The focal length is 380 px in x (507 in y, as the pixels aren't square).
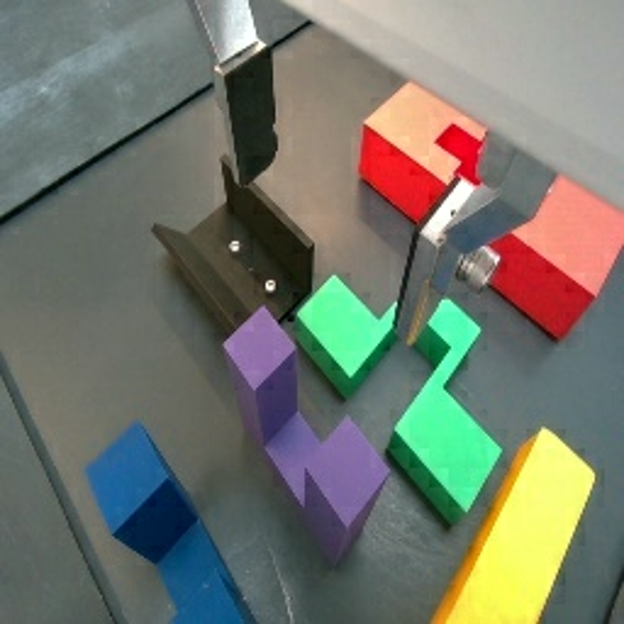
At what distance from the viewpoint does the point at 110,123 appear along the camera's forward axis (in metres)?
0.434

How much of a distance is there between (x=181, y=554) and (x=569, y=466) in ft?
0.824

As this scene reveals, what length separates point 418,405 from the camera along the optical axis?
27.5cm

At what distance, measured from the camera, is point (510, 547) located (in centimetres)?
22.8

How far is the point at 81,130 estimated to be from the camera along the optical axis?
0.420m

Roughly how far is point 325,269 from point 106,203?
0.792ft

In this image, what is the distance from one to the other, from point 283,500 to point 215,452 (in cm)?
5.9

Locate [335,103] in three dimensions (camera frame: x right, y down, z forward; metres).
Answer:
(0.038, -0.197, 0.479)

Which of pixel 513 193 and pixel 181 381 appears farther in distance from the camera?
pixel 181 381

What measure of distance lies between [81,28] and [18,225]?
0.179 m

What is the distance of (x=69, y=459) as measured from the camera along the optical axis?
287 mm

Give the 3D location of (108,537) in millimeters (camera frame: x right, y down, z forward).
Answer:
(-138, 119, 264)

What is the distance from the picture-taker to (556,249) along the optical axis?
305 millimetres

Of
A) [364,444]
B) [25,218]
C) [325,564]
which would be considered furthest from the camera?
[25,218]

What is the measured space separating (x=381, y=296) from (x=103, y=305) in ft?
0.838

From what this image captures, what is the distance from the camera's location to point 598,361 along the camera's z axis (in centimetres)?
32.3

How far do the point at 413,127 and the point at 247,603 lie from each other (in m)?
0.338

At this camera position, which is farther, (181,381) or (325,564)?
(181,381)

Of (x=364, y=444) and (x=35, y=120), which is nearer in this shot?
(x=364, y=444)

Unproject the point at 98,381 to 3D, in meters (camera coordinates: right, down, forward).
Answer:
(-0.172, 0.044, 0.314)

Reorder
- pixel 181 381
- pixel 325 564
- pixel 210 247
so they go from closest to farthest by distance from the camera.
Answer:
pixel 325 564, pixel 181 381, pixel 210 247

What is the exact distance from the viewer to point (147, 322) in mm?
339

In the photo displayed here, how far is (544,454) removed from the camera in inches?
9.93
